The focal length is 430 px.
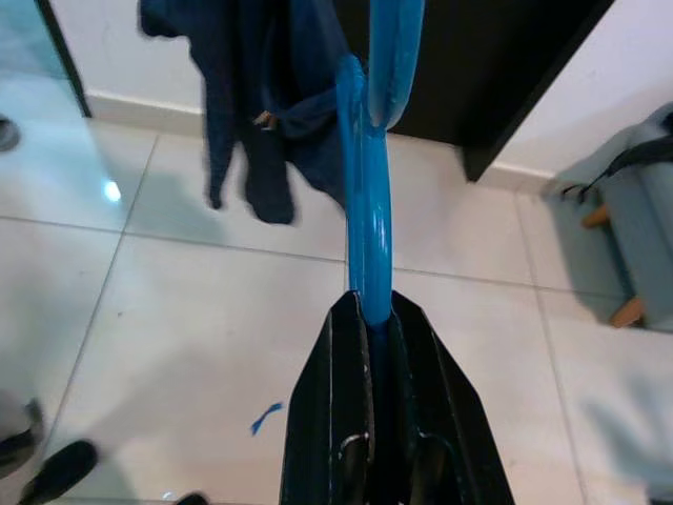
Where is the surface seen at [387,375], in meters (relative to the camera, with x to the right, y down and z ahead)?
(0.010, 0.024, 0.080)

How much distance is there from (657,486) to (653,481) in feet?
0.04

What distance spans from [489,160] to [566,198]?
28.9 centimetres

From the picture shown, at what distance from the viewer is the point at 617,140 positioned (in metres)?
1.07

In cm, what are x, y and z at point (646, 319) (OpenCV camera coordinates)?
(71.5, 16.7, 96.7)

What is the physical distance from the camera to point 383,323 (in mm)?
86

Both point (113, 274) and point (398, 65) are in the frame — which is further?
point (113, 274)

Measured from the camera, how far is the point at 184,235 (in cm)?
100.1

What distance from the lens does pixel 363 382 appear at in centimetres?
7.1

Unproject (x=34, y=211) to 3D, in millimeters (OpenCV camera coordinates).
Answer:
(-693, -80, 972)

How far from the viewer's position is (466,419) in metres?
0.07

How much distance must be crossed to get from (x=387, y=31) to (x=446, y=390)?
0.195 feet

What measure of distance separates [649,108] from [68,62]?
1361 millimetres

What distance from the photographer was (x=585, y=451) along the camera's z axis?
3.013ft

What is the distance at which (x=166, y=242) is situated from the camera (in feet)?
3.24

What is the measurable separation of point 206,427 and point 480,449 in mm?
896

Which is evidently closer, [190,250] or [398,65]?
[398,65]

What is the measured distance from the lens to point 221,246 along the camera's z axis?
39.47 inches

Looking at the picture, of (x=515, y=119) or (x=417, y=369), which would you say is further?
(x=515, y=119)

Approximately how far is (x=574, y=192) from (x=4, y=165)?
4.896 feet

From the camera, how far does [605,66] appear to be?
0.93 metres
